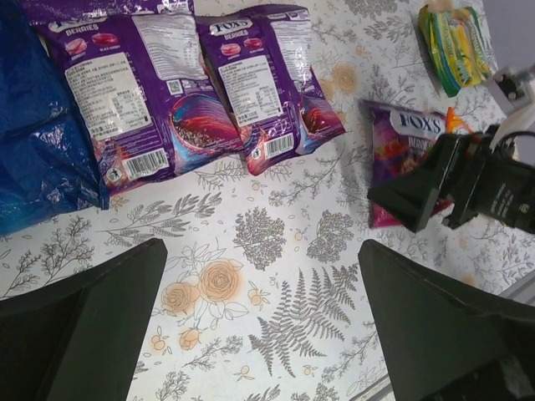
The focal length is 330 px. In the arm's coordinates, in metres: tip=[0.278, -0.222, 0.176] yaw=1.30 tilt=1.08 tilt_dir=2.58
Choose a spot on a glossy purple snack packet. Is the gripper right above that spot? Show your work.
Glossy purple snack packet: pixel (38, 14)
Spot straight below the gripper: (178, 246)
Offset right in the image ≈ -0.116 m
Offset up in the image ≈ 0.175 m
Image right, in the arm's axes = (cos(yaw), sin(yaw)) = (cos(1.30), sin(1.30)) = (0.267, 0.964)
Image up, in the arm's axes = (-sin(yaw), cos(yaw)) = (-0.964, 0.267)
Move = offset right * image right + offset up * image up = -0.116 * (0.267, 0.964) + 0.175 * (-0.964, 0.267) = (-0.200, -0.065) m
Target = tip + move = (0.278, -0.222) + (-0.200, -0.065) = (0.078, -0.287) m
Length of the move = sqrt((-0.200)^2 + (-0.065)^2) = 0.210 m
Lined up (within 0.02 m)? 0.210 >= 0.02, so no
